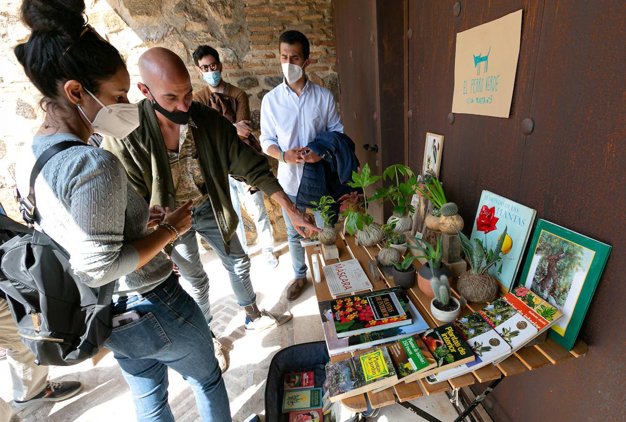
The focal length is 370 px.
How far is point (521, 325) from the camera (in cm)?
74.9
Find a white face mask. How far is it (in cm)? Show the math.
Location: (114, 118)
Endpoints: (78, 110), (138, 123)
Size in the image = √((138 − 78)² + (123 − 110)²) = 61 px
Real size ≈ 13.3 cm
Distance from the camera = focal length × real size ÷ size in the image = 370 × 13.3 ÷ 61 = 80.7 cm
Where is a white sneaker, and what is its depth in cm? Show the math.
Location: (268, 320)
Endpoints: (245, 327), (292, 315)
Size in the image = √((292 − 245)² + (327 − 315)²) = 49 px
Real size ≈ 22.4 cm
Distance from the camera = focal length × real size ÷ size in the image = 370 × 22.4 ÷ 49 = 169.1 cm
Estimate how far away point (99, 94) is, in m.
0.73
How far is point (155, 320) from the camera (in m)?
0.84
